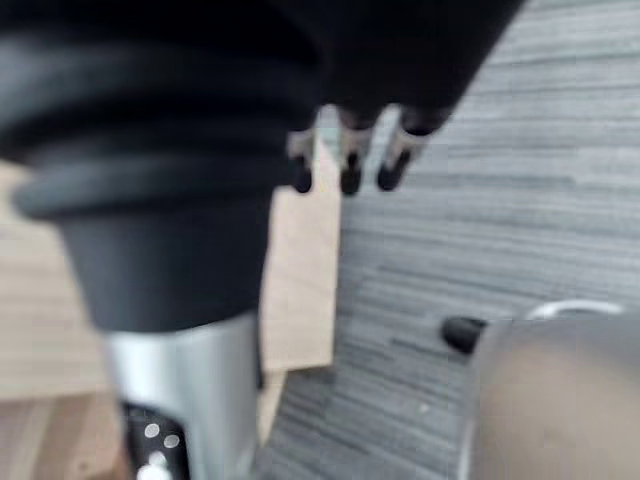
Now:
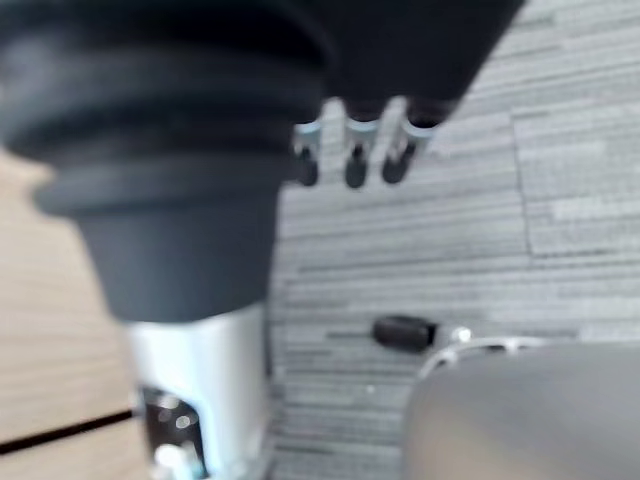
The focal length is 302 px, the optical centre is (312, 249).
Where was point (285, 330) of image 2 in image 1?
[350, 322]
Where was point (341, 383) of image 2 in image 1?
[395, 392]
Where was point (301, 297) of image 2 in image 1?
[375, 294]
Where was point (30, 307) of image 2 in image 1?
hidden
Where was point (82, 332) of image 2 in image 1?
hidden
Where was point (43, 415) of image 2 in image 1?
hidden
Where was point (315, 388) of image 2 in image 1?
[367, 387]
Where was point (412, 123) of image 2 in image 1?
on the gripper
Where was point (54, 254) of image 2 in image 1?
hidden
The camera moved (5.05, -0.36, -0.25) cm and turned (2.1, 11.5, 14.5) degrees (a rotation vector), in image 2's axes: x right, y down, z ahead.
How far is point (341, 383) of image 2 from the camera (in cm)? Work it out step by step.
Match in image 1: (395, 392)
Lens distortion: small
With the camera's turn undone = (395, 392) rotated by (-2.1, -11.5, -14.5) degrees = (367, 382)
Parallax in x = 367 - 341 = 26 px
Pixels from centre = 367 - 312 = 55 px
Depth = (focal length * move right - pixels from centre * move ahead) / parallax = (302 * 5.05 - 55 * (-0.25)) / 26 = (1525.1 - (-13.75)) / 26 = 1538.85 / 26 = 59.2 cm
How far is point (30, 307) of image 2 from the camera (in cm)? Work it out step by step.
Match in image 1: hidden, so can't triangulate
Depth by eye ~ 30.4 cm
